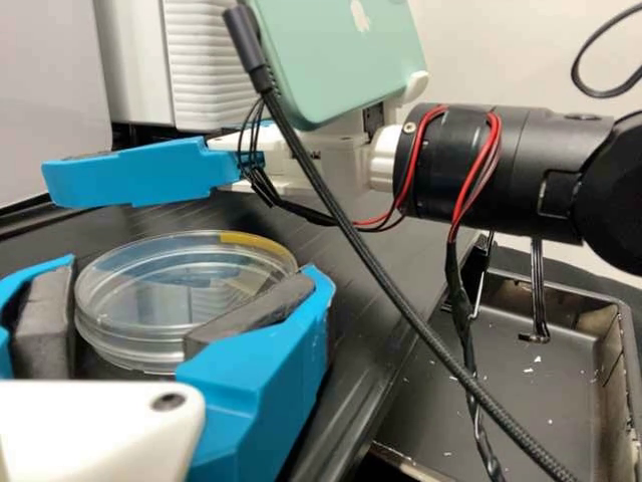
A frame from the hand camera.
Of point (569, 167) and point (124, 80), the shallower in depth is point (569, 167).
Taking depth into account, point (98, 36) and point (56, 122) are 9.5 cm apart.
For point (556, 163) versus point (33, 146), the deeper object is point (33, 146).
Point (68, 104) is at a depth of 40.5 cm.
Measured from the camera, point (98, 36) is 42.7 cm away.
The 3D distance between point (569, 167) and point (556, 163) comes to 0.5 cm.
The z-distance from the camera to point (56, 122) is 39.8 cm.
